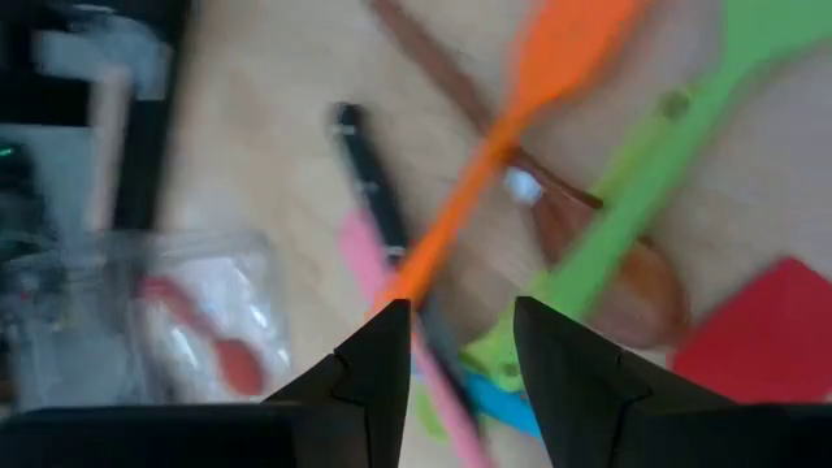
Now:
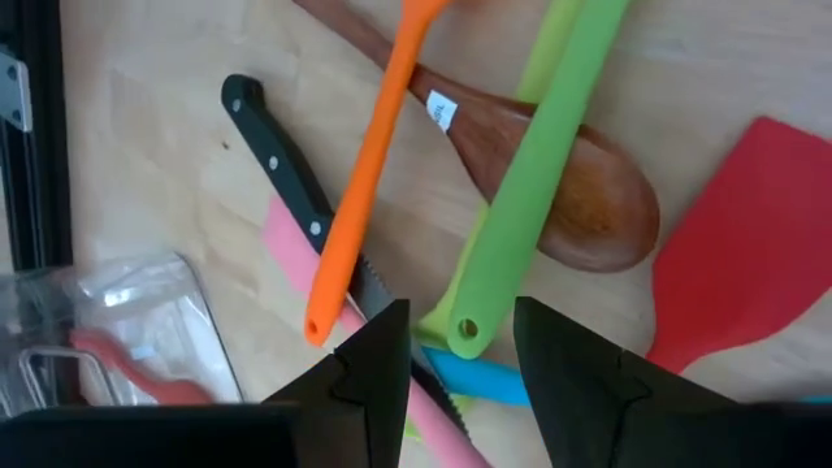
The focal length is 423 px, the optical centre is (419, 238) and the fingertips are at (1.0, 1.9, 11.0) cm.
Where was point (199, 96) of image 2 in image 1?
[307, 107]
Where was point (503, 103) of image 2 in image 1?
[578, 195]
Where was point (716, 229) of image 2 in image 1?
[733, 336]
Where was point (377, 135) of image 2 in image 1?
[465, 189]
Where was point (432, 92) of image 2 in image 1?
[523, 172]
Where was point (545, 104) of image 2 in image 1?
[614, 211]
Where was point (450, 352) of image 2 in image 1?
[489, 381]
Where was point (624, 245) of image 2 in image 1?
[653, 332]
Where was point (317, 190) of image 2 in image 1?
[397, 214]
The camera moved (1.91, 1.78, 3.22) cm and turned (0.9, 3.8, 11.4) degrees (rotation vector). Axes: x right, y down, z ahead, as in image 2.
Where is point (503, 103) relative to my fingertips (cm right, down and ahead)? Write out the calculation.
Match in image 1: (578, 195)
Lens distortion: small
Without the rotation = (578, 195) rotated by (-0.9, -3.8, -11.4) degrees = (536, 175)
Shift in y = 175 - 103 = 72 px
Pixels from centre = 175 - 238 = -63 px
Depth = (focal length * move down - pixels from centre * move ahead) / shift = (423 * 1.78 - (-63) * 3.22) / 72 = (752.94 - (-202.86)) / 72 = 955.8 / 72 = 13.3 cm
Right of the camera = (x - centre x) * depth / focal length = (503 - 419) * 13.3 / 423 = 2.6 cm
Down from the camera = (y - centre y) * depth / focal length = (103 - 238) * 13.3 / 423 = -4.2 cm
From the fingertips = (right, down, depth) - fingertips = (2.6, -4.2, 13.3) - (1.0, 1.9, 11.0) = (1.6, -6.1, 2.3) cm
If I closed now, would that point be between the fingertips? no
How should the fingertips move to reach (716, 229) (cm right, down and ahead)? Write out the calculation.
Match in image 1: (733, 336)
Lens distortion: small
Without the rotation = (733, 336) rotated by (-0.9, -3.8, -11.4) degrees = (705, 280)
Shift in y = 280 - 229 = 51 px
Pixels from centre = 280 - 238 = 42 px
Depth = (focal length * move down - pixels from centre * move ahead) / shift = (423 * 1.78 - 42 * 3.22) / 51 = (752.94 - 135.24) / 51 = 617.7 / 51 = 12.1 cm
Right of the camera = (x - centre x) * depth / focal length = (716 - 419) * 12.1 / 423 = 8.5 cm
Down from the camera = (y - centre y) * depth / focal length = (229 - 238) * 12.1 / 423 = -0.3 cm
From the fingertips = (right, down, depth) - fingertips = (8.5, -0.3, 12.1) - (1.0, 1.9, 11.0) = (7.5, -2.2, 1.1) cm
If I closed now, would that point be between the fingertips? no
